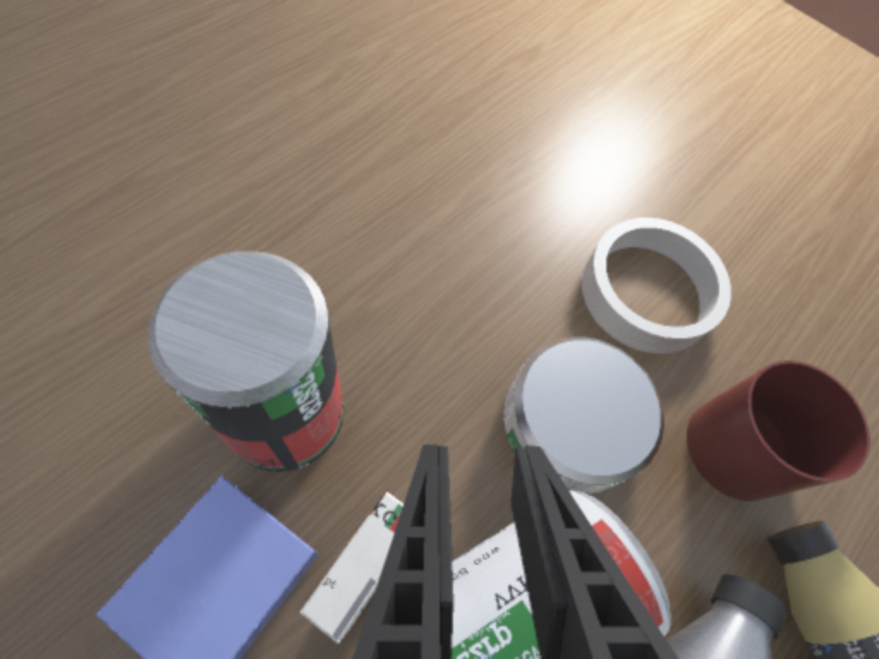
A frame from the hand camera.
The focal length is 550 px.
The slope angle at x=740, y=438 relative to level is 90 degrees.
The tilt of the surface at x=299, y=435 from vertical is 0 degrees.
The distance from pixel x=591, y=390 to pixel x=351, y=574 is 17 centimetres.
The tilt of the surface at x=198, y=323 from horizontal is 0 degrees.
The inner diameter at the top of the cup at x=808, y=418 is 6 centimetres.
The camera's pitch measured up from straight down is 27 degrees.
